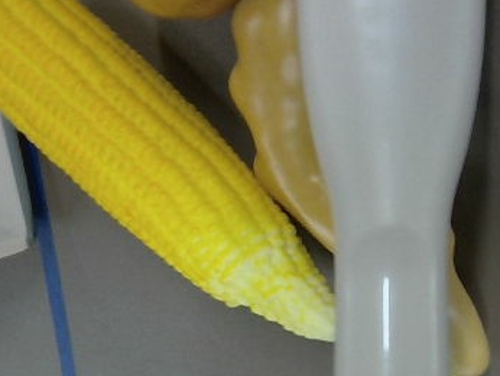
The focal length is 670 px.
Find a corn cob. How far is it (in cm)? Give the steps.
Pixel: (75, 88)
Opposite edges: (81, 187), (174, 89)
Size in the image = sqrt((174 - 81)^2 + (187 - 89)^2) = 135 px
Physical size: about 4.6 cm
Distance from the camera = focal length * physical size / size in the image = 670 * 4.6 / 135 = 22.8 cm
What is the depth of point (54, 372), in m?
0.33
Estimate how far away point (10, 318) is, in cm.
33.6
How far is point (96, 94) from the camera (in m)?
0.22
